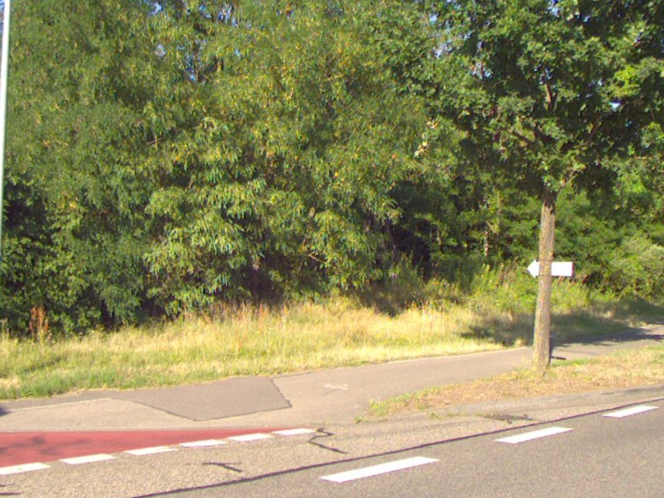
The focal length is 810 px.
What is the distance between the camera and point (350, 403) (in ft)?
38.0

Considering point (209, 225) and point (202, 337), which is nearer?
point (202, 337)

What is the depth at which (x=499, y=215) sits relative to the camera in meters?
38.1

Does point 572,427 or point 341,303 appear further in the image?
point 341,303

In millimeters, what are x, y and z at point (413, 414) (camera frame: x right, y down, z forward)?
(1038, 2084, 10841)

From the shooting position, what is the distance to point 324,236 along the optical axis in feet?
75.4

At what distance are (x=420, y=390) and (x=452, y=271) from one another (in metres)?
22.5

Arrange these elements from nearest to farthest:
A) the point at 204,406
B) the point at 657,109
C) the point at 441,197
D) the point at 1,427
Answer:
1. the point at 1,427
2. the point at 204,406
3. the point at 657,109
4. the point at 441,197

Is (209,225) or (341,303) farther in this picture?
(341,303)

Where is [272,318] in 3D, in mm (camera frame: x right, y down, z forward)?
(-1609, 1773, 21433)

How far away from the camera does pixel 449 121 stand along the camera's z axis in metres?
11.5

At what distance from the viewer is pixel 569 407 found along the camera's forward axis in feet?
38.7

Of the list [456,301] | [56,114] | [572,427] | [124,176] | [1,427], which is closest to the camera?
[1,427]

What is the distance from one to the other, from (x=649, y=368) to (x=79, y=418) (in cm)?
1029

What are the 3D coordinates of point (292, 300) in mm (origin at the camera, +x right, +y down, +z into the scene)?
(-1217, 1481, 24518)

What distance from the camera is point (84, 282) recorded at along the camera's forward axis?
16835 millimetres

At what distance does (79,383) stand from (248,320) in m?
9.37

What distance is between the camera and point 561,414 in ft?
36.3

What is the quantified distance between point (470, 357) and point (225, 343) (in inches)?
190

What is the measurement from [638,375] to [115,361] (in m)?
8.82

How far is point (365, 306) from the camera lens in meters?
25.5

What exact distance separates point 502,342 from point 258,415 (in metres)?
10.2

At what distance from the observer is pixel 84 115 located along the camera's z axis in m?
18.0
